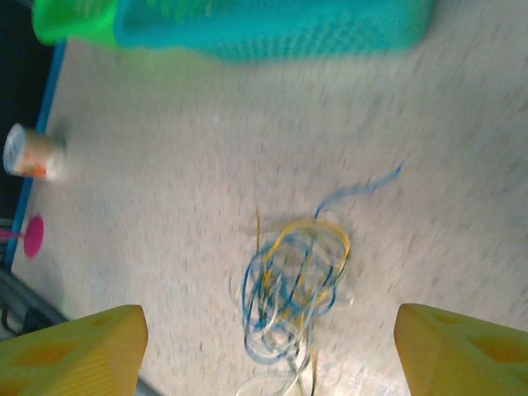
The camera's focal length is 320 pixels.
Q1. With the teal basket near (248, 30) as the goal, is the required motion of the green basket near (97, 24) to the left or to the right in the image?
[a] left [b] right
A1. [b] right

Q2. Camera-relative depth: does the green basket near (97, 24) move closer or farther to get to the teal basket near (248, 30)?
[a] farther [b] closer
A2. [b] closer

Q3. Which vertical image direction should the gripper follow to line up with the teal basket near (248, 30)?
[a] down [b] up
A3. [b] up

